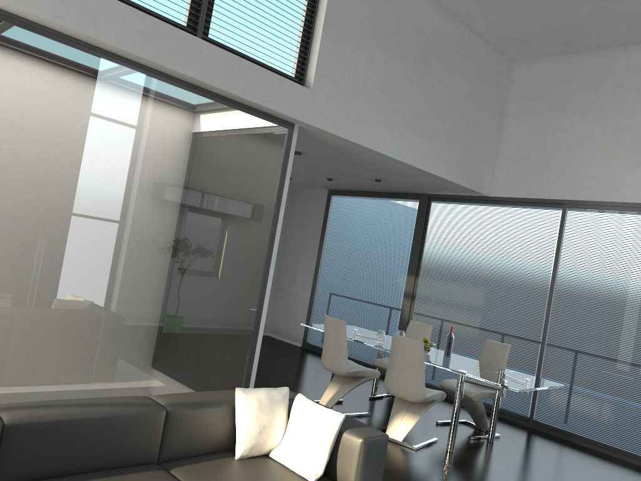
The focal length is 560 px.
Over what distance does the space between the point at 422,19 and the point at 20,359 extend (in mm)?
4965

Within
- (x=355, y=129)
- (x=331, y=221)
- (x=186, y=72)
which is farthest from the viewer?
(x=331, y=221)

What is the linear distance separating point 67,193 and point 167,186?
739mm

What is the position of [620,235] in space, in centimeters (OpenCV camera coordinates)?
(329, -6, 609)

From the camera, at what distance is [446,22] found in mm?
6257

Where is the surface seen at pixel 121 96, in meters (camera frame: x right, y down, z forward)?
(-1.41, -1.02, 3.94)

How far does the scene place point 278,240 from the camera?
5059 mm

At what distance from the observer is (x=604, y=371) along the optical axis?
600 centimetres

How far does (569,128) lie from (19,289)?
603cm

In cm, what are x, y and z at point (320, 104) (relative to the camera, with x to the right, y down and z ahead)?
(0, -123, 505)

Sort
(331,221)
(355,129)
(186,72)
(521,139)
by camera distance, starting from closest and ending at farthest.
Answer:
(186,72)
(355,129)
(521,139)
(331,221)

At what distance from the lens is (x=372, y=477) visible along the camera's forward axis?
115 inches

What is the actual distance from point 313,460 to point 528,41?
225 inches

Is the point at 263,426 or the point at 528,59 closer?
the point at 263,426

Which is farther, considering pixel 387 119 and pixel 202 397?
pixel 387 119

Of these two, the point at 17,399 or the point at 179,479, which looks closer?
the point at 179,479

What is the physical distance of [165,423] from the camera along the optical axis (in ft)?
9.27

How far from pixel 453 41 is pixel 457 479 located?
15.3ft

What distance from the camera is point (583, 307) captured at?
6249 mm

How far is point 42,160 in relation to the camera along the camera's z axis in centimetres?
362

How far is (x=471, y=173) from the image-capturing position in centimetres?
693

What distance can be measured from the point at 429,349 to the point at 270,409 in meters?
3.01

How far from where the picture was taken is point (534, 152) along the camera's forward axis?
6914mm
